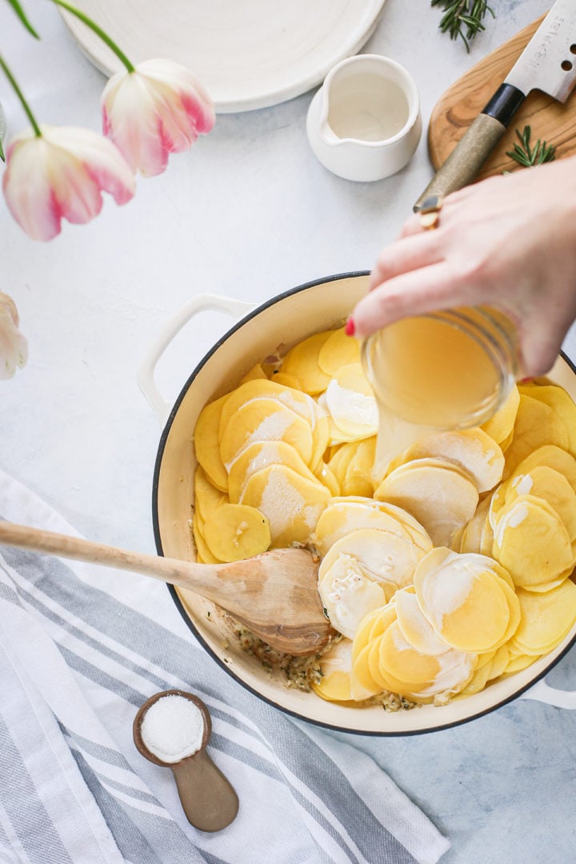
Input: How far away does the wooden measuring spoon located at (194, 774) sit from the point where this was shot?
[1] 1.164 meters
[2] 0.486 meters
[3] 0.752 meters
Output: 3
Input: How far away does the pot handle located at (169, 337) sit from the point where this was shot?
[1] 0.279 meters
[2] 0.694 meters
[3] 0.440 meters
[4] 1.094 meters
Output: 2
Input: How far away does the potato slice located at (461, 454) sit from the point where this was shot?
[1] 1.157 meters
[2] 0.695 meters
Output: 2
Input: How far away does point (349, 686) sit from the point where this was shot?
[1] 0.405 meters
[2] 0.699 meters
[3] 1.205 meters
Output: 2
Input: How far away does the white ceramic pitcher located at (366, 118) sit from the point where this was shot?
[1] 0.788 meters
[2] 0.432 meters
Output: 1
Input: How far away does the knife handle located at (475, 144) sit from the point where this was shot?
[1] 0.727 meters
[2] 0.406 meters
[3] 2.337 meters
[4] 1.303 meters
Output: 1
